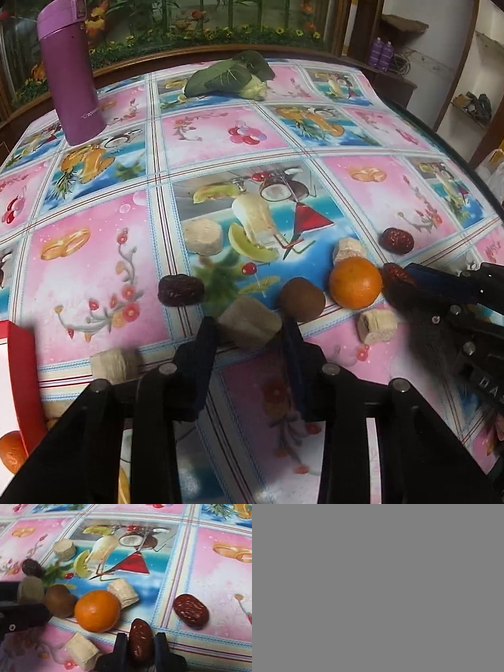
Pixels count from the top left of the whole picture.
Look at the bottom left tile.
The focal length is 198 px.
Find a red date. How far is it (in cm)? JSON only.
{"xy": [140, 643], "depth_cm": 11.4}
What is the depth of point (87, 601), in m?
0.13
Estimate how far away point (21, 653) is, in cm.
13.2
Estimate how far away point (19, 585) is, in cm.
14.6
